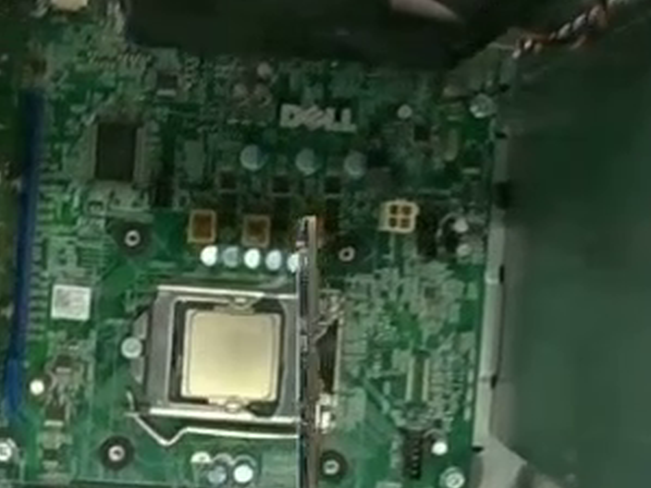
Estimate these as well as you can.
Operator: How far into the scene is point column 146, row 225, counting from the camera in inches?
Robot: 11.7 in
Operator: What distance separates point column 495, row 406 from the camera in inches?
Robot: 12.5 in
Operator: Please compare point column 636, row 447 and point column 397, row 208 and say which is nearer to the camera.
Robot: point column 636, row 447
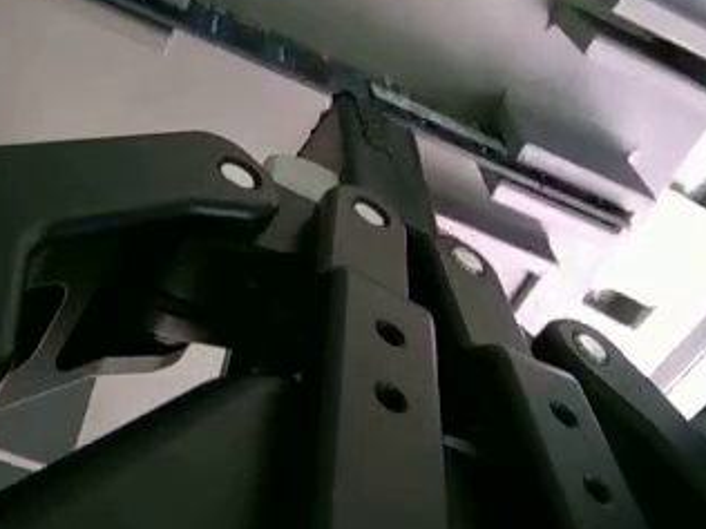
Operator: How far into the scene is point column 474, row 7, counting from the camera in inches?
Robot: 7.7 in
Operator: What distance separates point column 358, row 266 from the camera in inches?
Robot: 4.3 in
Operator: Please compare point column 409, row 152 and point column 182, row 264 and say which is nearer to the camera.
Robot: point column 182, row 264
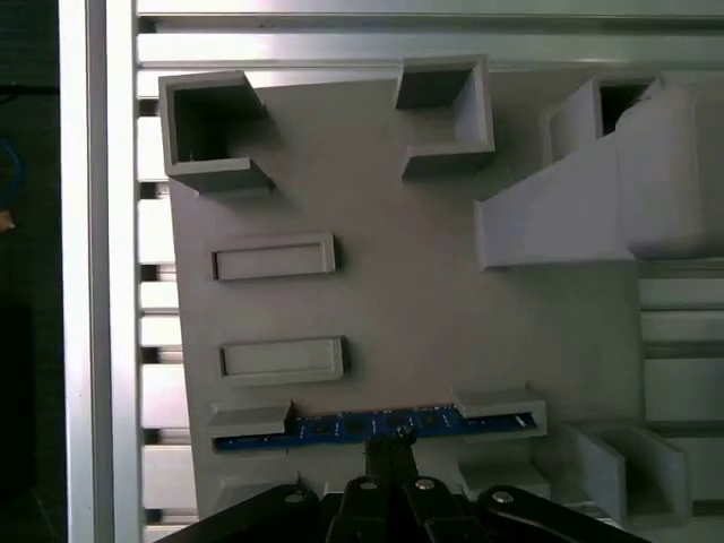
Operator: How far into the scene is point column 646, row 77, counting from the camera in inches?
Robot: 6.7 in
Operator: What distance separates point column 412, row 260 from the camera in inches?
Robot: 8.2 in
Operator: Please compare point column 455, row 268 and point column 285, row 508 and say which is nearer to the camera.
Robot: point column 285, row 508
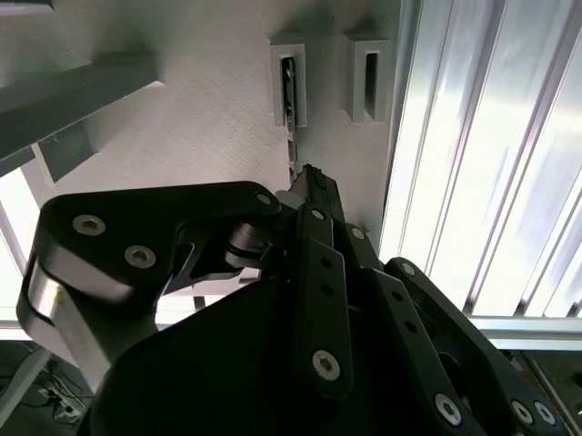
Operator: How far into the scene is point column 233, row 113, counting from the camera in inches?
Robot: 7.4 in
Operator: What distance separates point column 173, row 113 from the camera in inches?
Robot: 7.3 in
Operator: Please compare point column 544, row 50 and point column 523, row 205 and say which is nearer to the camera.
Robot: point column 544, row 50
